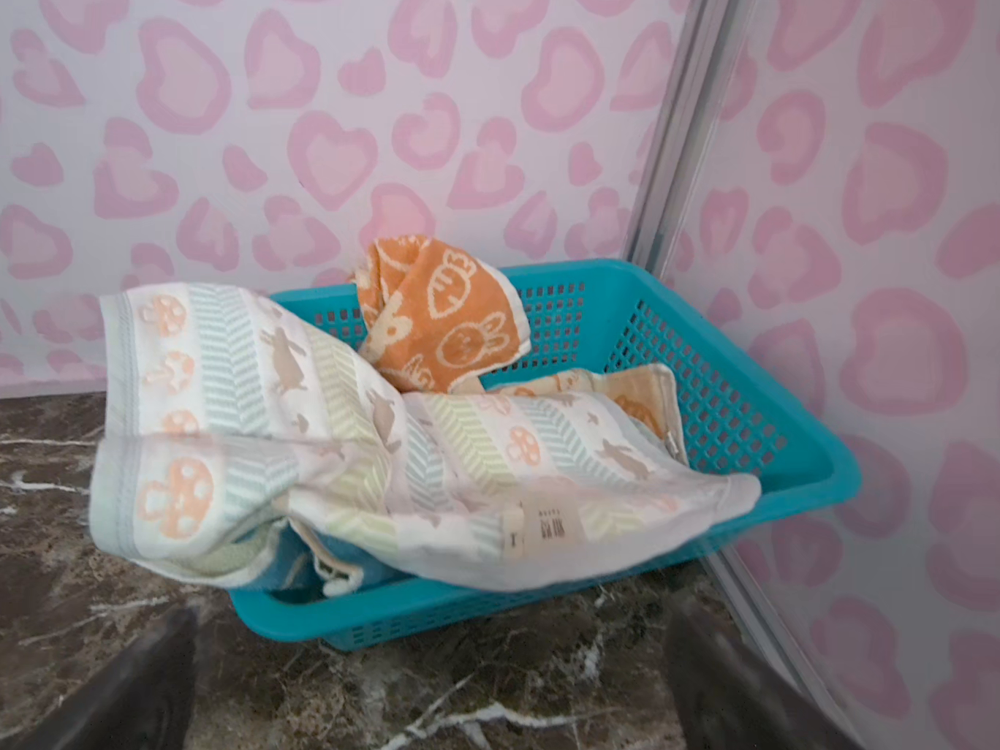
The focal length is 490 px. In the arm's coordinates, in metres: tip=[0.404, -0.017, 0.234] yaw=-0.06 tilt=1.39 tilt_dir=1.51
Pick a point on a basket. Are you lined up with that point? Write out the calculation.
Basket: at (758, 399)
Spot straight below the gripper: below the picture
Gap right in the picture ≈ 0.228 m
Gap up in the picture ≈ 0.204 m
Picture right, in the arm's axes = (cos(yaw), sin(yaw)) = (cos(-0.06), sin(-0.06)) = (0.998, -0.060)
Picture up, in the arm's axes = (-sin(yaw), cos(yaw)) = (0.060, 0.998)
Move = gap right * picture right + gap up * picture up = 0.228 * (0.998, -0.060) + 0.204 * (0.060, 0.998) = (0.240, 0.190) m
Goal = tip + move = (0.404, -0.017) + (0.240, 0.190) = (0.644, 0.173) m
Length of the move = sqrt(0.240^2 + 0.190^2) = 0.306 m
Lined up (within 0.02 m)? 0.306 >= 0.02, so no
